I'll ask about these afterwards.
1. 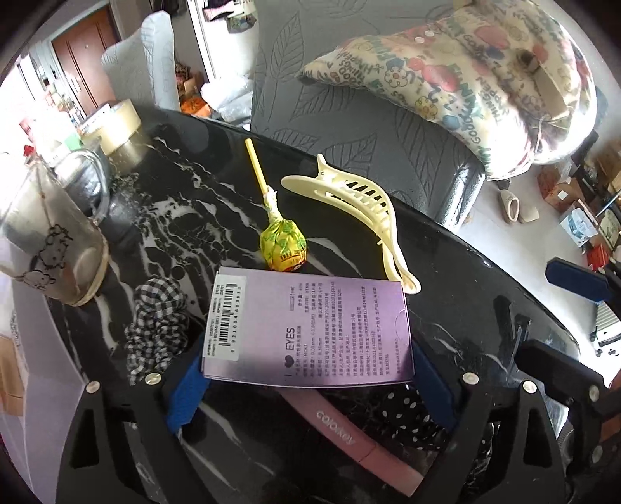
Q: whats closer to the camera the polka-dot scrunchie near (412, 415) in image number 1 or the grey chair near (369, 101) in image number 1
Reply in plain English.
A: The polka-dot scrunchie is nearer the lens.
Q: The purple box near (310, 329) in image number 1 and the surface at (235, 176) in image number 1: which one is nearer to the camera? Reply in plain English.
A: The purple box near (310, 329) in image number 1 is in front.
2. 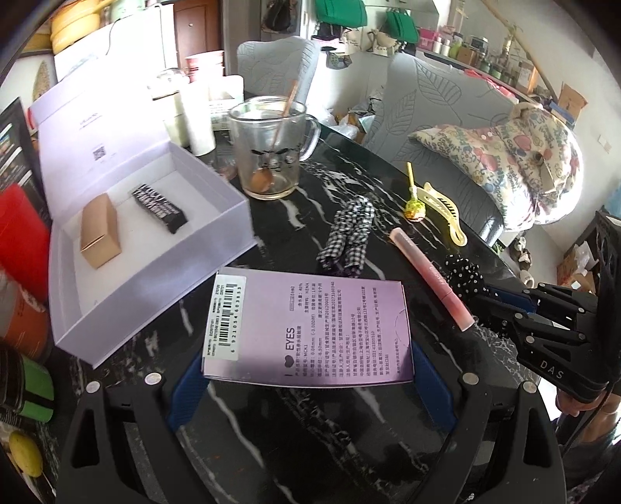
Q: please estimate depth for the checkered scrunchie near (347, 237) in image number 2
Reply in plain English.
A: 23.1 cm.
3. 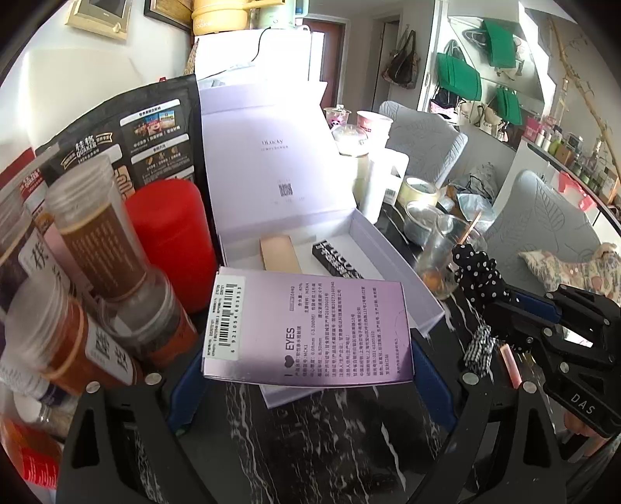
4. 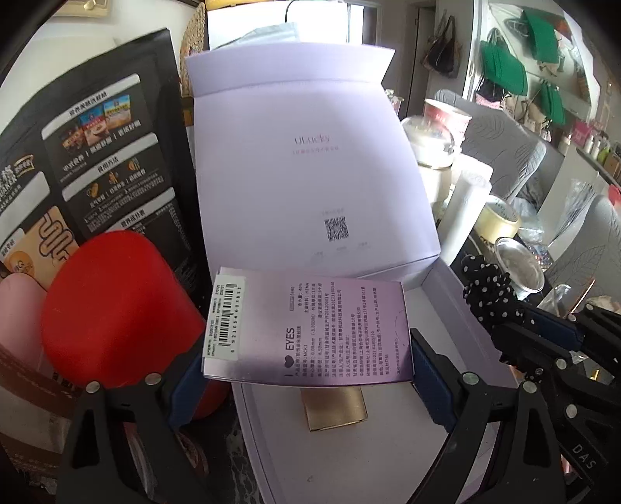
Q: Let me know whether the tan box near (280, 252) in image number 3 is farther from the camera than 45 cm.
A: no
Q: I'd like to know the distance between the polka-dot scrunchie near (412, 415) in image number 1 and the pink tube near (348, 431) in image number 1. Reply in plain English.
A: roughly 3.8 cm
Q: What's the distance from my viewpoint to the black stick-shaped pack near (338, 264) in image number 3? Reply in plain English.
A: Looks like 33.6 cm.
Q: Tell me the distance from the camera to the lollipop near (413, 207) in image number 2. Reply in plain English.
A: That's 26.0 cm.
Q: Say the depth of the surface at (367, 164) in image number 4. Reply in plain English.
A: 21.2 cm.
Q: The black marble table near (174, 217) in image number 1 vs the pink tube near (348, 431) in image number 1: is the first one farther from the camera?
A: yes
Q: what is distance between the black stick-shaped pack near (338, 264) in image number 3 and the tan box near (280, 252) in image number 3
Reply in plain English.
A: Roughly 8.4 cm in a straight line.
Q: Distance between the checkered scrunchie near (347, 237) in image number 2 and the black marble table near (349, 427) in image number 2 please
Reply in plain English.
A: About 17.1 cm, straight-line.
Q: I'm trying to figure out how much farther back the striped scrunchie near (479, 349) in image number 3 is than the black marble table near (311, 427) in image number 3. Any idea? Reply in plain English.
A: by 4.4 cm
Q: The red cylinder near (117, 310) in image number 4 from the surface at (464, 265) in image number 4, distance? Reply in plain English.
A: Looks like 18.0 cm.
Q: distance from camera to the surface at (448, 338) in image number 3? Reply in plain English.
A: Roughly 28.3 cm.
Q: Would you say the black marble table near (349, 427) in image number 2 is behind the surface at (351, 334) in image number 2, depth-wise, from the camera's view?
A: yes
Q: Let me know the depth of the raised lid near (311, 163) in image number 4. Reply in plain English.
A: Around 20.2 cm.
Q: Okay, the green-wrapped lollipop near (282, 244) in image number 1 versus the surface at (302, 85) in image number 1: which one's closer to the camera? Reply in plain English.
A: Looks like the green-wrapped lollipop near (282, 244) in image number 1.
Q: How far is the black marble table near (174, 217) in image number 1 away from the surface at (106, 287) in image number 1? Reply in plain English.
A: My estimate is 8.3 cm.
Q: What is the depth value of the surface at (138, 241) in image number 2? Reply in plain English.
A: I'd say 23.1 cm.
